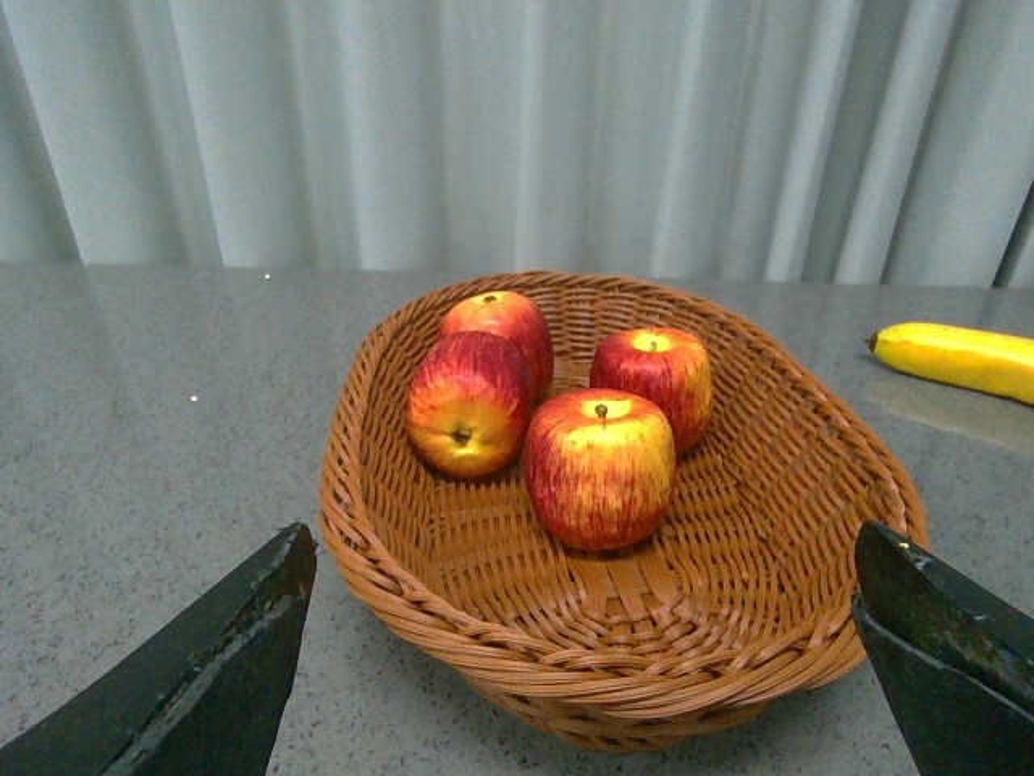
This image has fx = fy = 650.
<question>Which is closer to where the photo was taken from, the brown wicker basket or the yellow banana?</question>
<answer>The brown wicker basket</answer>
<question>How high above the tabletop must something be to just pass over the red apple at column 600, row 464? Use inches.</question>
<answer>2.9 inches</answer>
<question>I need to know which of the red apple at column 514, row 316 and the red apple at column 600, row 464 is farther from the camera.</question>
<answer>The red apple at column 514, row 316</answer>
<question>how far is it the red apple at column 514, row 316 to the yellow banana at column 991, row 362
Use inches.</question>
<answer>13.5 inches</answer>
